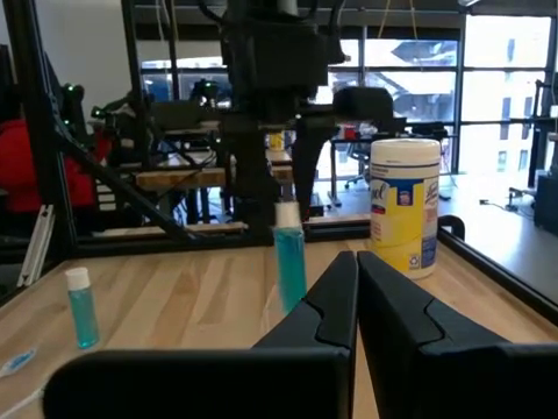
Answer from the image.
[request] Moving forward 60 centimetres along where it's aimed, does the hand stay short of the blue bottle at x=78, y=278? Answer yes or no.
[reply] No.
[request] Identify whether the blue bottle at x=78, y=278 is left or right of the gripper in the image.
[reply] Left.
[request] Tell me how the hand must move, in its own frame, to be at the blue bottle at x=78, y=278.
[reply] Left by 28.9 centimetres; down by 17.0 centimetres; forward by 27.0 centimetres.
